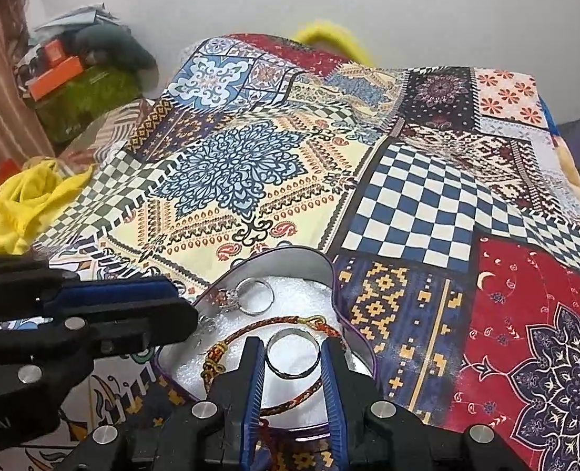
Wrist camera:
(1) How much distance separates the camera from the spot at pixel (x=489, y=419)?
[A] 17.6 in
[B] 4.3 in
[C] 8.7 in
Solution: B
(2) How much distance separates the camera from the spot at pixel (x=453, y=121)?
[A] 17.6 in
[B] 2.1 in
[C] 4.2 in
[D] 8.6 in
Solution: A
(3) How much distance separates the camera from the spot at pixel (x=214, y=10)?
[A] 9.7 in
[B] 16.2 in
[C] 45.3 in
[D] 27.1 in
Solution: C
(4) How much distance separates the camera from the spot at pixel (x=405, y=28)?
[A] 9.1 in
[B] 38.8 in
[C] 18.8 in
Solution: B
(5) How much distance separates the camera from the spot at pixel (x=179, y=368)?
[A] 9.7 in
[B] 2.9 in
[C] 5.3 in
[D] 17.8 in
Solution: C
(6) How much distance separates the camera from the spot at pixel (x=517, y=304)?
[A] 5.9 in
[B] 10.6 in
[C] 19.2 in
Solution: A
